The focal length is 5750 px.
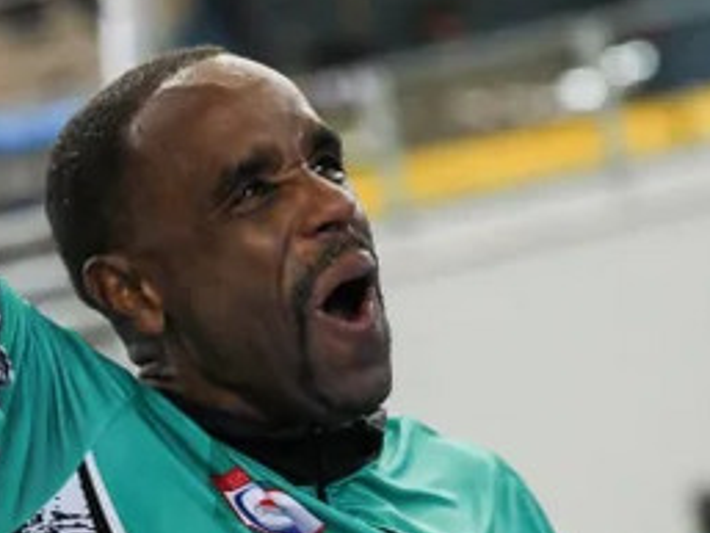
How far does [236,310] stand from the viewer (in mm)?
4792

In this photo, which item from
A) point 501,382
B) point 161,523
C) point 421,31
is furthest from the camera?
point 421,31

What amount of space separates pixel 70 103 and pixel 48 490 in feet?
55.8

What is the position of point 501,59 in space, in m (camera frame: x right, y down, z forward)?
(0.64, -0.91, 25.32)

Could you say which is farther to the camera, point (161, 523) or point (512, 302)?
point (512, 302)

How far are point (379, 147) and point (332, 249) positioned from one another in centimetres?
1987

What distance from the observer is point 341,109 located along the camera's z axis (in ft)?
80.3

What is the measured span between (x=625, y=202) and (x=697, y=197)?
1.08 ft

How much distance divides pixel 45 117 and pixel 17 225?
36.0 inches

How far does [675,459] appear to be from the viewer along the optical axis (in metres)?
25.0

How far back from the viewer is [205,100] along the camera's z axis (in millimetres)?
4828

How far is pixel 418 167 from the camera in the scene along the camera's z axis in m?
24.9

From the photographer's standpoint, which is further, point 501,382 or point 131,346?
point 501,382

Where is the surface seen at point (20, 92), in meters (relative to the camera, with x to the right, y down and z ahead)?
(-1.50, -0.78, 25.74)

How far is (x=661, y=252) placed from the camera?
2483cm

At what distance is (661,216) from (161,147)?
19986 millimetres

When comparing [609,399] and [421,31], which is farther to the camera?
[421,31]

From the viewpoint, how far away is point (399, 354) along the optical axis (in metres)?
25.4

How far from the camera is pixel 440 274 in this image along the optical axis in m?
24.7

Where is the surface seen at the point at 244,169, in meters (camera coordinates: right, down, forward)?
(-0.09, -0.08, 4.80)

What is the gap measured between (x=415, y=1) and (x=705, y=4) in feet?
22.1

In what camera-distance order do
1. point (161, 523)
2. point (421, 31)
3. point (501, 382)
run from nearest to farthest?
point (161, 523), point (501, 382), point (421, 31)

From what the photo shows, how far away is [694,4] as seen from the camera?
25.4 meters
